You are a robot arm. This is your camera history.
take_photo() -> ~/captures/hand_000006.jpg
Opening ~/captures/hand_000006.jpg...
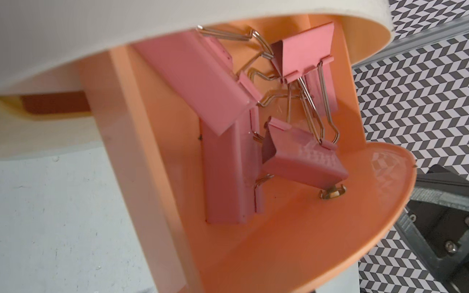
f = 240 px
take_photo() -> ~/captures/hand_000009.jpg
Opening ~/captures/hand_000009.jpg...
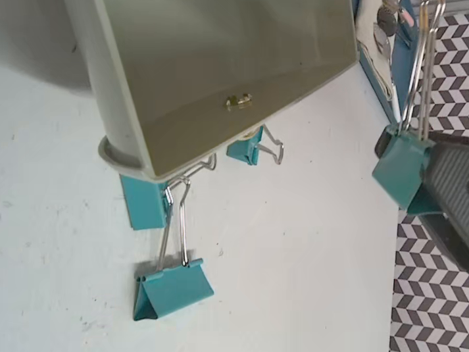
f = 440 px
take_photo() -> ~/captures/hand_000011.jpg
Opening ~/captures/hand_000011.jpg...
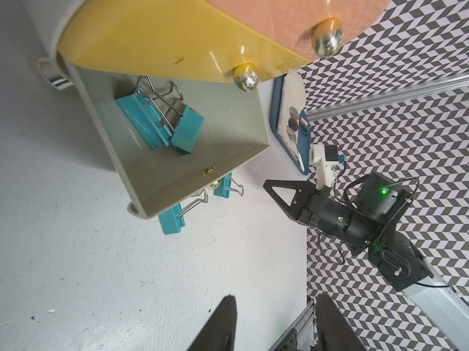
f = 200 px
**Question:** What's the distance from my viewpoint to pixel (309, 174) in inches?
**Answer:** 32.2 inches

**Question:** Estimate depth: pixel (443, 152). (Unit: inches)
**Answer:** 22.2 inches

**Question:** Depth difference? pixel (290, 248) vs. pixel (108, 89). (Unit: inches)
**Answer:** 14.9 inches

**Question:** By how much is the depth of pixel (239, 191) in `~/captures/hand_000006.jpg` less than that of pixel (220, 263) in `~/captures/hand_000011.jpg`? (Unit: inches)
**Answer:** 8.8 inches

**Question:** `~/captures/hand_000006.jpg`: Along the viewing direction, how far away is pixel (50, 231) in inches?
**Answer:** 9.0 inches

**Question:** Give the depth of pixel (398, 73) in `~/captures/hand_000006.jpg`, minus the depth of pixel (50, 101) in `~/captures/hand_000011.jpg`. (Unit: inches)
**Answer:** 19.4 inches

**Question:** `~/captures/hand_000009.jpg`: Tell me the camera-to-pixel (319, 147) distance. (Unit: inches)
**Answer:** 19.9 inches

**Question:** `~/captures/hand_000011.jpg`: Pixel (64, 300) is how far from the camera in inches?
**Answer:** 7.4 inches

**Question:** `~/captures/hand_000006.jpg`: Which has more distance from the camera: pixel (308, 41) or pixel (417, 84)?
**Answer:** Pixel (417, 84)

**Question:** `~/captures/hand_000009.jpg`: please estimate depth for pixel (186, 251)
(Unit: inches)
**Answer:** 12.9 inches

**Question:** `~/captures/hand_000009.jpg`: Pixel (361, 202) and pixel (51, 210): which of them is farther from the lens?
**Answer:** Pixel (361, 202)

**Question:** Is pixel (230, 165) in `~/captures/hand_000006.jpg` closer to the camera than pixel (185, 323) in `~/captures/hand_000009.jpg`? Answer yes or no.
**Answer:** Yes

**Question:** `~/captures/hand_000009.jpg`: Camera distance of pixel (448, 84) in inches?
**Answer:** 31.7 inches

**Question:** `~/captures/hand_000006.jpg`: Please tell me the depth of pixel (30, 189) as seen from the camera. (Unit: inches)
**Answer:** 8.8 inches

